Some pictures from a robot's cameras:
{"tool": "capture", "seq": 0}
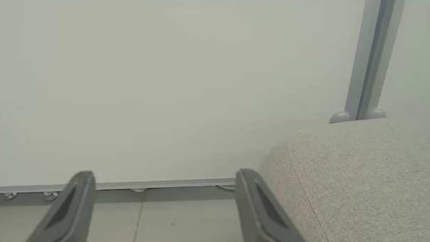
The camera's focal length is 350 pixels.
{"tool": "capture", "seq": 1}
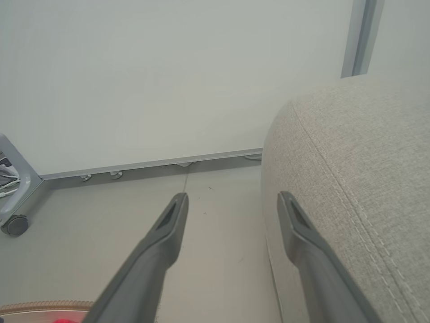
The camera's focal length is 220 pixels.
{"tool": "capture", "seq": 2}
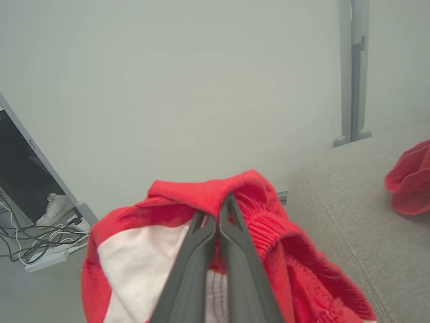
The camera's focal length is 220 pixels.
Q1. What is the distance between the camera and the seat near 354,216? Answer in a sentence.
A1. Measured from the camera, the seat near 354,216 is 28.6 cm away.

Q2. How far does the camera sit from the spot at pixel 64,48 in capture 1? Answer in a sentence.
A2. The depth of the spot at pixel 64,48 in capture 1 is 53.8 cm.

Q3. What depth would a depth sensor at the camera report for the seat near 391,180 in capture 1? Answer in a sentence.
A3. The distance from the camera to the seat near 391,180 in capture 1 is 13.9 cm.

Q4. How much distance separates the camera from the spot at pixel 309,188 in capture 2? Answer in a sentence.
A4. The spot at pixel 309,188 in capture 2 has a depth from the camera of 39.3 cm.

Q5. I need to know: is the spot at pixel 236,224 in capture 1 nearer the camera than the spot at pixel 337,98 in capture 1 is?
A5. No.

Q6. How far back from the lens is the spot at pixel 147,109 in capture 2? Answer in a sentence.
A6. The depth at the spot at pixel 147,109 in capture 2 is 68.1 cm.

